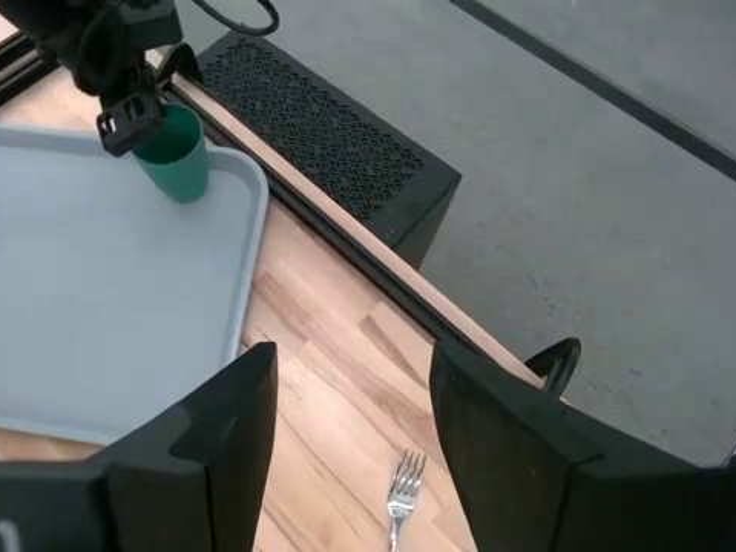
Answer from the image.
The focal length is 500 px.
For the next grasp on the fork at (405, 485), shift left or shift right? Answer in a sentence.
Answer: Horizontally, the fork at (405, 485) is offset from the gripper to the right.
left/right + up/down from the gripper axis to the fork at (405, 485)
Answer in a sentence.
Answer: To center the fork at (405, 485) on the tool axis, the gripper moves 0.086 m right and 0.305 m down.
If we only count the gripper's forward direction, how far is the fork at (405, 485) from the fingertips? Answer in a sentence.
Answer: Depth-wise, along the approach, the fork at (405, 485) lies in front of the fingers by 0.287 m.
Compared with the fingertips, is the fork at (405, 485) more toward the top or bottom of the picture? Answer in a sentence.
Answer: The fork at (405, 485) is nearer the bottom of the picture than the fingertips.
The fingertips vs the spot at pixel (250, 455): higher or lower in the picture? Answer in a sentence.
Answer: In the picture, the fingertips appear higher than the spot at pixel (250, 455).
